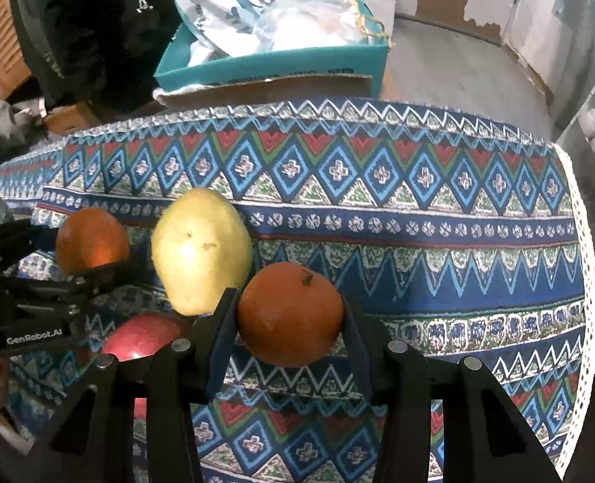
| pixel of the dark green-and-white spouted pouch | not in this picture |
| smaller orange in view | yes |
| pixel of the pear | (199,248) |
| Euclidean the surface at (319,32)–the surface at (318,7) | 4.2 cm |
